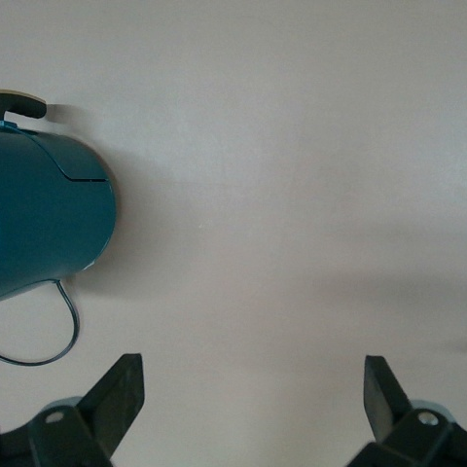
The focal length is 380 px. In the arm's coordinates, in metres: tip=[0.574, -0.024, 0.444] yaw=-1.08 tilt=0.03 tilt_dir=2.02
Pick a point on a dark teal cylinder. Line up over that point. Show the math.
Dark teal cylinder: at (31, 218)
Where the gripper would land: (280, 251)
Offset right in the picture ≈ -0.269 m
Offset up in the picture ≈ 0.068 m
Picture right, in the arm's axes = (cos(yaw), sin(yaw)) = (cos(-1.08), sin(-1.08)) = (0.471, -0.882)
Picture up, in the arm's axes = (-sin(yaw), cos(yaw)) = (0.882, 0.471)
Move = offset right × picture right + offset up × picture up = -0.269 × (0.471, -0.882) + 0.068 × (0.882, 0.471) = (-0.067, 0.269) m
Goal = tip + move = (0.574, -0.024) + (-0.067, 0.269) = (0.507, 0.245) m
Distance to move = √((-0.067)² + 0.269²) = 0.277 m
Lined up to begin with (within 0.02 m)? 0.277 ≥ 0.02, so no
